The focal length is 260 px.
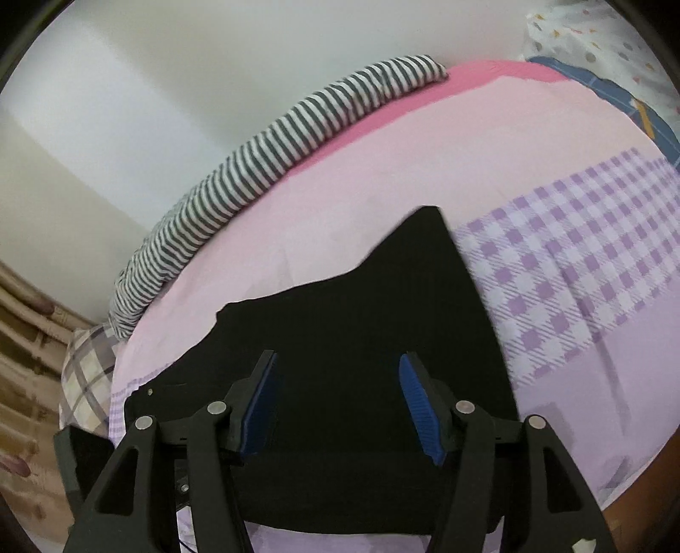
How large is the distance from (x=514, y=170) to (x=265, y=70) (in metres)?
0.480

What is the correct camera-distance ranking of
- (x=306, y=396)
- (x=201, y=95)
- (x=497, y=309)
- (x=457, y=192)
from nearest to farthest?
(x=497, y=309) < (x=306, y=396) < (x=457, y=192) < (x=201, y=95)

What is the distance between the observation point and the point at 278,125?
1.211ft

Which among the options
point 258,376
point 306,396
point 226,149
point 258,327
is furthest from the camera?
point 226,149

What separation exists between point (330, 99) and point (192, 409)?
0.489 meters

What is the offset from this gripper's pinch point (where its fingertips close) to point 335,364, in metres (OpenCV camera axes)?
(-0.003, 0.022, 0.065)

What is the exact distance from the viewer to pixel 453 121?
0.881ft

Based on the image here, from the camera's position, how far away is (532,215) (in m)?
0.166

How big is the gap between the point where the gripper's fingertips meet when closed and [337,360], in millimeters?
69

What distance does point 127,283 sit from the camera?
46.2cm

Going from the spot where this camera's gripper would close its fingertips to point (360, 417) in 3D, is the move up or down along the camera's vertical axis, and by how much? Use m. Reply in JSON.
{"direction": "down", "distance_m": 0.054}

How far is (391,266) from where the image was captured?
0.211 metres

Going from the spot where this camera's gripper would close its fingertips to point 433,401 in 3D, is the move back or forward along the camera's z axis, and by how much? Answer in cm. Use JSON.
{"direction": "back", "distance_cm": 4.9}

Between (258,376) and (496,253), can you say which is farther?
(496,253)

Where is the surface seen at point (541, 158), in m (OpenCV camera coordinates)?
(0.207, -0.132, 0.179)

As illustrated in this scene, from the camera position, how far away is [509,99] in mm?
233

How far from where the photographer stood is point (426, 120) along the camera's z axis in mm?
297

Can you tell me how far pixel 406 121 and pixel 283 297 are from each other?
0.304m

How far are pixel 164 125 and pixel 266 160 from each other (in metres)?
0.293

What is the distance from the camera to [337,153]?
0.365 meters

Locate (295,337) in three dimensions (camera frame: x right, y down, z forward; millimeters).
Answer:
(-38, 44, 225)

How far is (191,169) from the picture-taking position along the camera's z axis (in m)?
0.492

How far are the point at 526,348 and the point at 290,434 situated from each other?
0.184 meters

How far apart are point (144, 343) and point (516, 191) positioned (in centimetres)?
69.4

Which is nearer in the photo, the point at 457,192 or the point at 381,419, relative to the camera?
the point at 381,419

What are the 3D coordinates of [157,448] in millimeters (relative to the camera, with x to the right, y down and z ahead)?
(-54, 47, 52)
